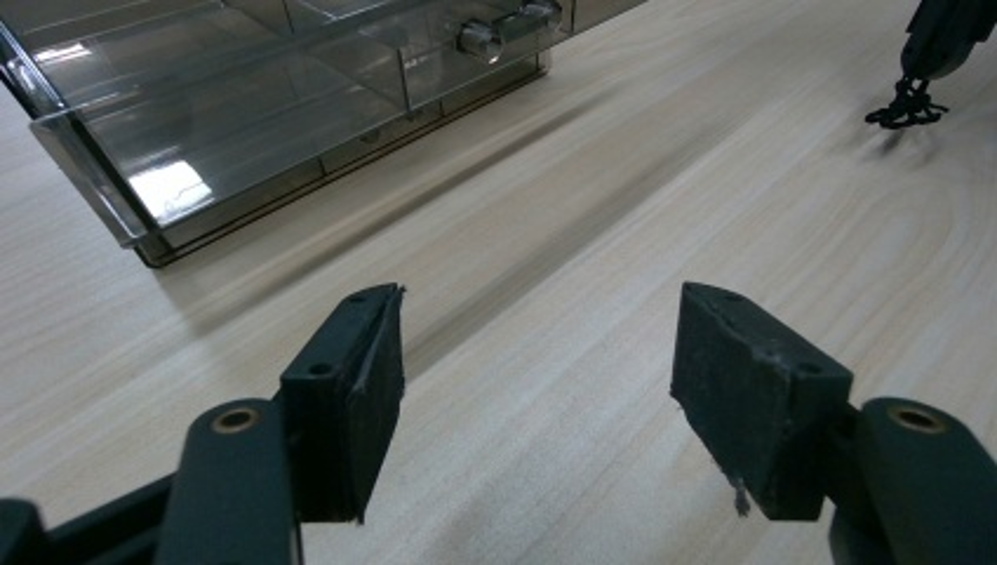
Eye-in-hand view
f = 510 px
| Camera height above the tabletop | 14 centimetres |
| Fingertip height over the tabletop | 5 centimetres |
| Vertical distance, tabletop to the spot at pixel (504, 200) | 0 centimetres |
